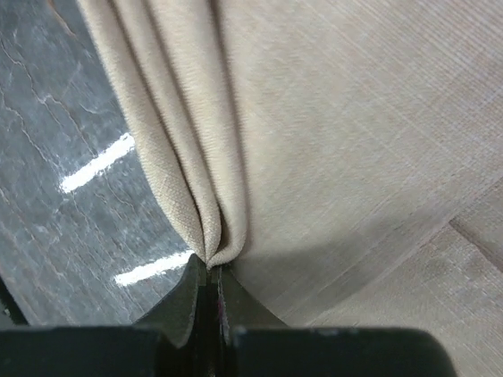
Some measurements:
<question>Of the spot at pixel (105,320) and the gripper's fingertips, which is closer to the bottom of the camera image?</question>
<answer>The spot at pixel (105,320) is nearer the bottom of the camera image than the gripper's fingertips.</answer>
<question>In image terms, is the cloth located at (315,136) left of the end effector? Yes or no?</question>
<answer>no</answer>
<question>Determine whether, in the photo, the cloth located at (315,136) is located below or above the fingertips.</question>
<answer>In the photo, the cloth located at (315,136) is above the fingertips.</answer>
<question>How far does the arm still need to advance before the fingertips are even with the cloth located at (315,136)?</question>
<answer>About 15 millimetres, forward only.</answer>
